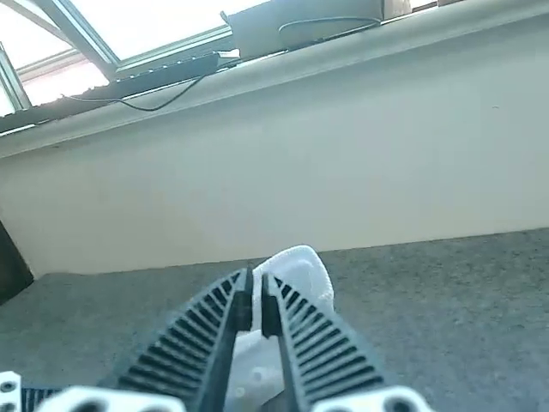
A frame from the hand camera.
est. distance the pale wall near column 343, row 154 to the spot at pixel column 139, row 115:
308 mm
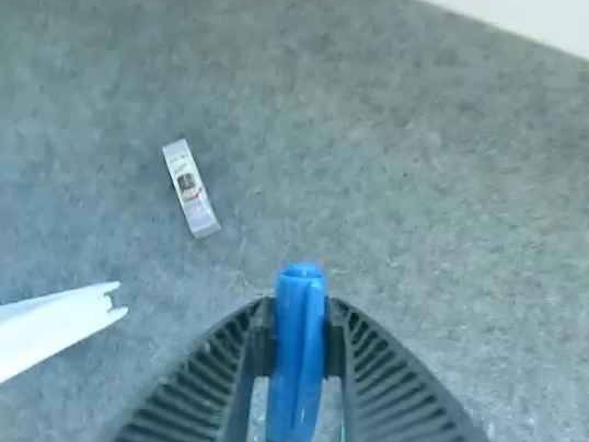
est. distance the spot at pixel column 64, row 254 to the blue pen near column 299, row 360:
237 mm
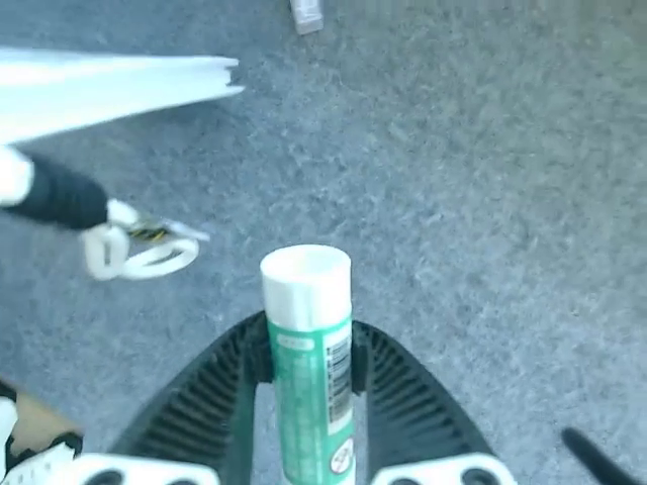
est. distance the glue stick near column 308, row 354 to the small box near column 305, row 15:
245 mm
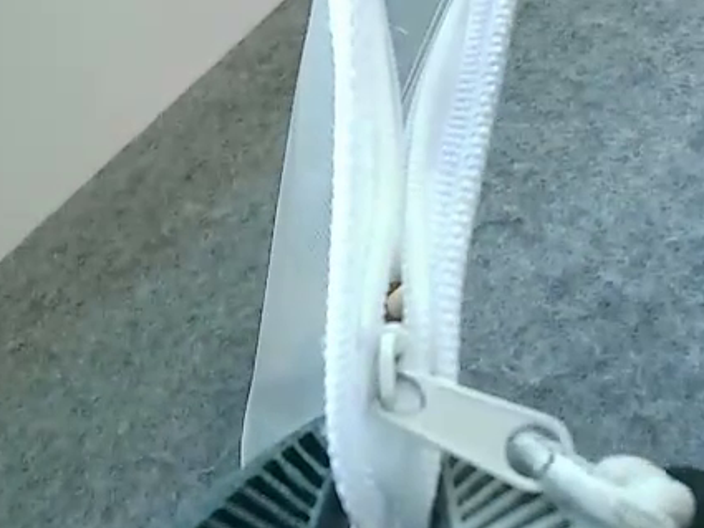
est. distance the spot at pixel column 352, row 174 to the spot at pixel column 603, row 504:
58 mm
